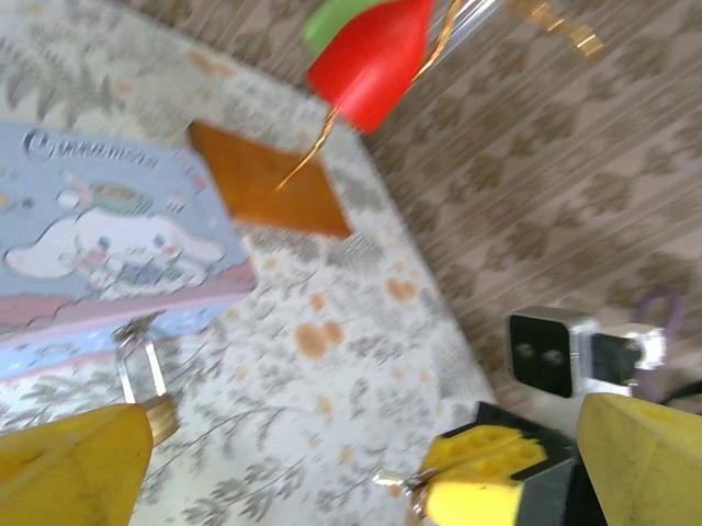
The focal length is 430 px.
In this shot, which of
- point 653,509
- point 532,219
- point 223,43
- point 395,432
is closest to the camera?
point 653,509

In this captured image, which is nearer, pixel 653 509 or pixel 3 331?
pixel 653 509

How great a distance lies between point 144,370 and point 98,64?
323 millimetres

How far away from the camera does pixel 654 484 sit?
0.231ft

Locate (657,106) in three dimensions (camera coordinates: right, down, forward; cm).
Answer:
(42.9, -22.3, 59.9)

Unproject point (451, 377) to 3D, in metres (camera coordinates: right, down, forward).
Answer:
(0.137, 0.162, 0.606)

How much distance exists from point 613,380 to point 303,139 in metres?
0.56

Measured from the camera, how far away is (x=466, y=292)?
0.76 metres

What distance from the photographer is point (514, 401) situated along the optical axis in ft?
2.32

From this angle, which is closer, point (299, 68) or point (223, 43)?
point (223, 43)

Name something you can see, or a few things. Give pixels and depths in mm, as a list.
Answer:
- flowery cloth (362, 274): 581 mm
- pale blue bunny tin (111, 241): 248 mm

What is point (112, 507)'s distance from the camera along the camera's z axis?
81mm

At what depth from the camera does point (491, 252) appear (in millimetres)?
734

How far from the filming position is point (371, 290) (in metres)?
0.57

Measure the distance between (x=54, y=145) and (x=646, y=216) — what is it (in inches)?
27.28

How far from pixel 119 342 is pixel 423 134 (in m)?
0.69

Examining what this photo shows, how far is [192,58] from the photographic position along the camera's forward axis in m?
0.56

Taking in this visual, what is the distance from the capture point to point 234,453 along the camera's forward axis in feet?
1.03
